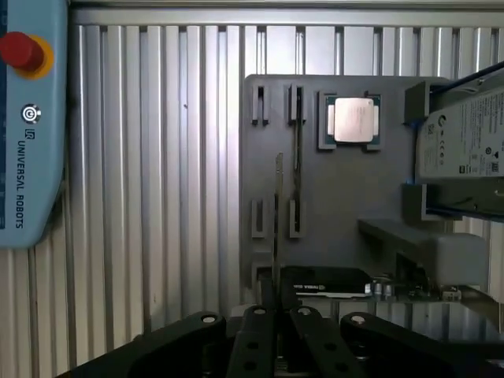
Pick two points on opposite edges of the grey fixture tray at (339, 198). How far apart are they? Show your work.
Physical size ≈ 16.8 cm
Edge pixels: (241, 179), (409, 179)
Apparent size = 409 − 241 = 168 px
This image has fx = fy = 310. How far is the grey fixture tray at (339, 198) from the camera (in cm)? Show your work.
Depth = focal length × physical size / apparent size = 310 × 16.8 / 168 = 31.0 cm
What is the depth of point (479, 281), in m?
0.173
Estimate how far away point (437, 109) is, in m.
0.266
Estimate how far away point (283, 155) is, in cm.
30.7
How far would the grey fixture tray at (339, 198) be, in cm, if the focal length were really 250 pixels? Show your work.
Depth = focal length × physical size / apparent size = 250 × 16.8 / 168 = 25.0 cm
